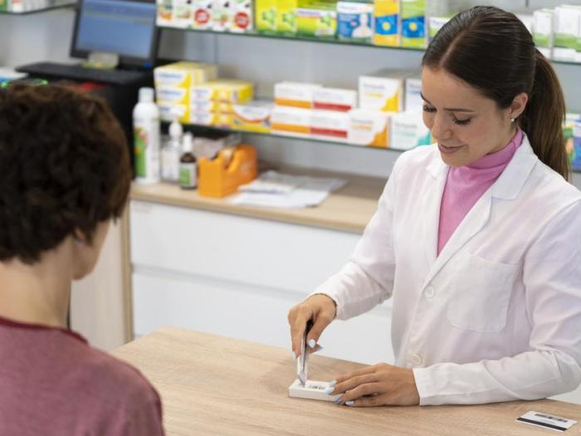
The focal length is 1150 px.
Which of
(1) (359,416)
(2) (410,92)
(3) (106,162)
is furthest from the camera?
(2) (410,92)

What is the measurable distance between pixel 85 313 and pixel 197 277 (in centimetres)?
45

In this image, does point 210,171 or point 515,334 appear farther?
point 210,171

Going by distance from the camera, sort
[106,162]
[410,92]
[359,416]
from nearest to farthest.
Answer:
[106,162] < [359,416] < [410,92]

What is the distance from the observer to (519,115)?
7.40 feet

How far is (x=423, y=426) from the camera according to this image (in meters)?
2.03

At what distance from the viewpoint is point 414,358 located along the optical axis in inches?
91.6

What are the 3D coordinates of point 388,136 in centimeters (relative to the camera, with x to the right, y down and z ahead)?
(32, -26, 370)

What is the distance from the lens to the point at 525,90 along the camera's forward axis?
219cm

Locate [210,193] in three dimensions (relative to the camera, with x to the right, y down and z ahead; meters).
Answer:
(-0.27, -0.08, 3.89)

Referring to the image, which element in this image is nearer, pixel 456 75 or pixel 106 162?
pixel 106 162

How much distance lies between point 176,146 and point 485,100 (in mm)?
2001

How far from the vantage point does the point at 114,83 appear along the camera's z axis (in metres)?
3.94

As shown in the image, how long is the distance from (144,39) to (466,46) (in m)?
2.20

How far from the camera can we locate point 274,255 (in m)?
3.80

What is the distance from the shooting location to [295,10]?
3.73 metres

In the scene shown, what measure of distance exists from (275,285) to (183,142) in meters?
0.62

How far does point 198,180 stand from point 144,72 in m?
0.47

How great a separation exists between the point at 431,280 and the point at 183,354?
0.53 m

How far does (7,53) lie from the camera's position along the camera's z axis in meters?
4.59

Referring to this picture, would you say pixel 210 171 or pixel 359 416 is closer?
pixel 359 416

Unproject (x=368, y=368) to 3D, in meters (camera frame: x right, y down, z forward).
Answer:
(0.15, 0.29, 2.18)

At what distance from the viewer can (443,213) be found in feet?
7.67
